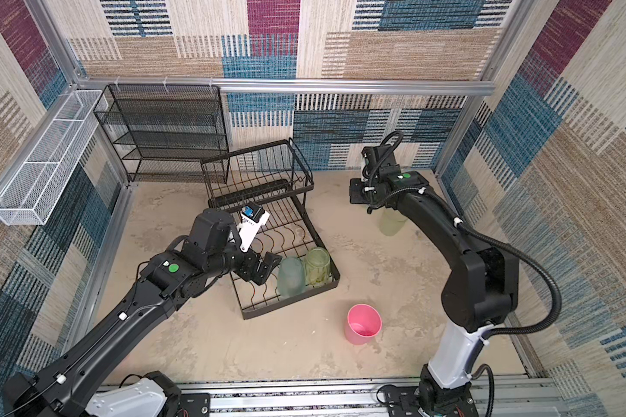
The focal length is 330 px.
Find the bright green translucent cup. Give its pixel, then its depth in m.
(317, 259), 0.891 m
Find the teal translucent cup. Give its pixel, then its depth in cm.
(291, 275), 83.2 cm
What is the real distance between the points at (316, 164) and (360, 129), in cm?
21.3
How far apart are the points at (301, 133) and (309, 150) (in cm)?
8.6
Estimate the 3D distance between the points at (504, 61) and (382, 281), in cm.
70.6
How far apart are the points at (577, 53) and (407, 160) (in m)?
0.59
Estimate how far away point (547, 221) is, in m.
0.79
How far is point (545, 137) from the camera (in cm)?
78.2
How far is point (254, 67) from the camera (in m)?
0.95
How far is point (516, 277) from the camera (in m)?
0.51
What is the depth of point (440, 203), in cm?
59.6
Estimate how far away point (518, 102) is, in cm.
86.7
